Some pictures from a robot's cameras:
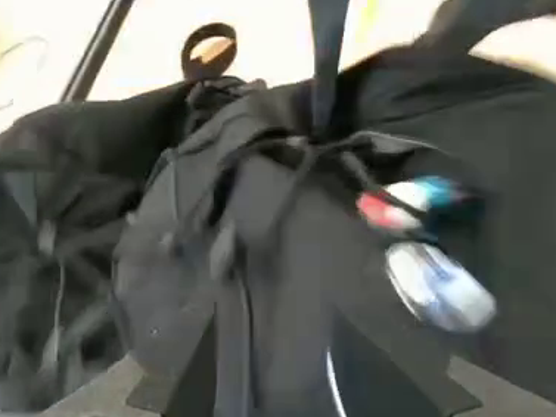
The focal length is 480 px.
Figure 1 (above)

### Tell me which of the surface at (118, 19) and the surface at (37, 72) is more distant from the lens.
That's the surface at (37, 72).

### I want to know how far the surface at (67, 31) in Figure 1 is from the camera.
I'd say 95.8 inches.

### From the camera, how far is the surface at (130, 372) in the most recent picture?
It's 2.6 inches away.

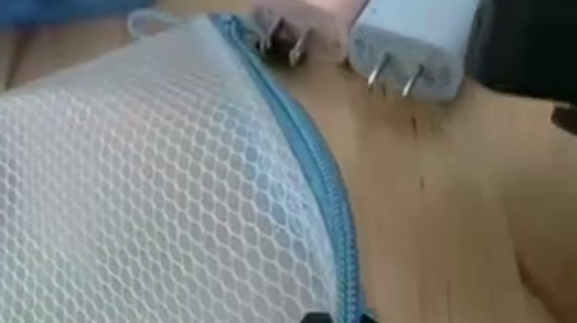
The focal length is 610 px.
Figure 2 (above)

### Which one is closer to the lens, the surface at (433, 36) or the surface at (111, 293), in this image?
Going with the surface at (111, 293).

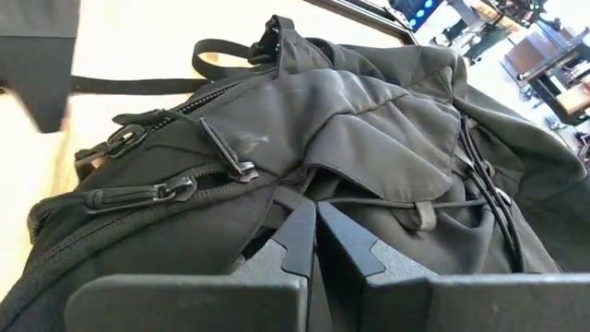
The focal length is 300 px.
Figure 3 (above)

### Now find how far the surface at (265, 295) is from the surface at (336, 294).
Roughly 2.0 inches.

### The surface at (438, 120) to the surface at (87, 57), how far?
Best guess: 12.6 inches.

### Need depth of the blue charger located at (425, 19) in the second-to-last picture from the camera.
Close to 8.8 inches.

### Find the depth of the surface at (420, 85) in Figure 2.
9.1 inches or so.

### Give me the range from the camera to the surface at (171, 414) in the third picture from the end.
Estimated at 2.3 inches.

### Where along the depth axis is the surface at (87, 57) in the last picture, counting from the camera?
Estimated at 10.9 inches.

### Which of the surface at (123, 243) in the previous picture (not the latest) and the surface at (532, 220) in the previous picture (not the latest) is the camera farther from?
That's the surface at (532, 220) in the previous picture (not the latest).

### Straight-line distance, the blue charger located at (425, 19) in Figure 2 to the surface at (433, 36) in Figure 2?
About 0.3 inches, straight-line.

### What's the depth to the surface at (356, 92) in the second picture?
Somewhere near 9.4 inches.

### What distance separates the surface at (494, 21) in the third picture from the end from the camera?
The surface at (494, 21) in the third picture from the end sits about 8.4 inches away.

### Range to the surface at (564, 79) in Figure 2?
Around 5.5 inches.

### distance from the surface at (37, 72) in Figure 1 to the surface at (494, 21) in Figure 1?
Close to 100.7 inches.

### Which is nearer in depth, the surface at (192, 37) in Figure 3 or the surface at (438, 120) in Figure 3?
It's the surface at (438, 120) in Figure 3.

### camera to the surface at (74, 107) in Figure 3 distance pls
Roughly 9.6 inches.

